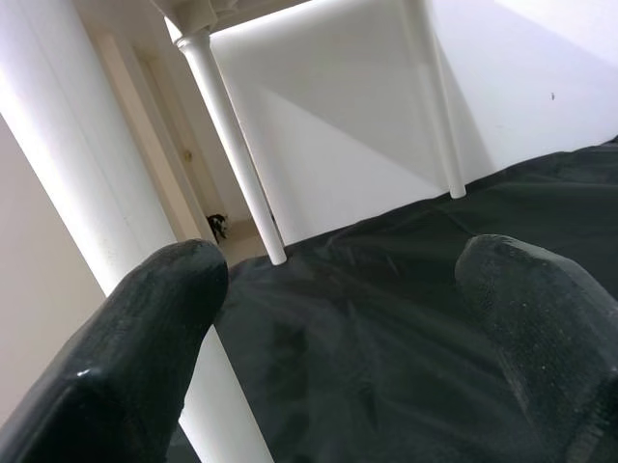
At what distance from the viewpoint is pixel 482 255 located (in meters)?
0.090

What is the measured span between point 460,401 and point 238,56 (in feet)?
1.851

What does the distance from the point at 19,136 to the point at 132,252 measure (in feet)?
0.167

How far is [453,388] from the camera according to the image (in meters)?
0.284

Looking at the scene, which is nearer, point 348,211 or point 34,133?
point 34,133

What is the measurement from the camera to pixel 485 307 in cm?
9.0

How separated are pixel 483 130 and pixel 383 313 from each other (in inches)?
17.16

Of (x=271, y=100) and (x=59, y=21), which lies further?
(x=271, y=100)

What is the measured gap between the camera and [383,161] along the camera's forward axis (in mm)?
677

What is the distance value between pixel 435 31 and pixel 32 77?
0.645 meters

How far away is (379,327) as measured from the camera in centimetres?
38.4

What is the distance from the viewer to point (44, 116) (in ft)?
0.398

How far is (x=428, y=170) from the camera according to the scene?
683 mm

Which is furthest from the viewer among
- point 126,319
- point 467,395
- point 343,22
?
point 343,22

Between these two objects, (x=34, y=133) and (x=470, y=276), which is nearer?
(x=470, y=276)

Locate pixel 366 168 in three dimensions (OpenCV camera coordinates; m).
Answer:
(0.089, -0.108, 0.679)

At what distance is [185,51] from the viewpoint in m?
0.526

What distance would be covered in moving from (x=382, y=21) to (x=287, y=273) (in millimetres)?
421

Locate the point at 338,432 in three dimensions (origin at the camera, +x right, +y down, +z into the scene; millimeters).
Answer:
(17, 146, 280)

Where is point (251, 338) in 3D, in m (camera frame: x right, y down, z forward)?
(-0.072, 0.121, 0.439)

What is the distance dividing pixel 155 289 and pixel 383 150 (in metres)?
0.639

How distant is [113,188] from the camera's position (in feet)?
0.432

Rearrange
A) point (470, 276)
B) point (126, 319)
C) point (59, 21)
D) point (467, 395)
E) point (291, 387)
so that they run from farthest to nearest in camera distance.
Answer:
point (291, 387)
point (467, 395)
point (59, 21)
point (470, 276)
point (126, 319)
